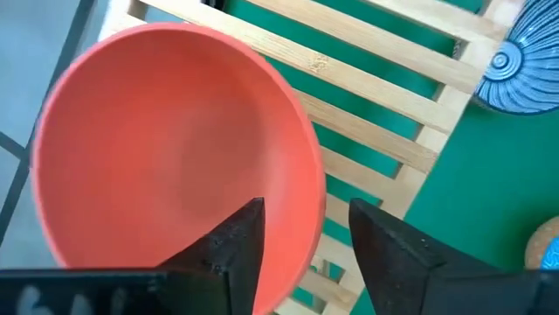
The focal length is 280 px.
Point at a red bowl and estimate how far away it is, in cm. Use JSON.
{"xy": [166, 157], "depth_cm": 17.8}
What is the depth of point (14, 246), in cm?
142.8
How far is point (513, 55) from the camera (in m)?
0.304
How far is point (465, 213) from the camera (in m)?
0.328
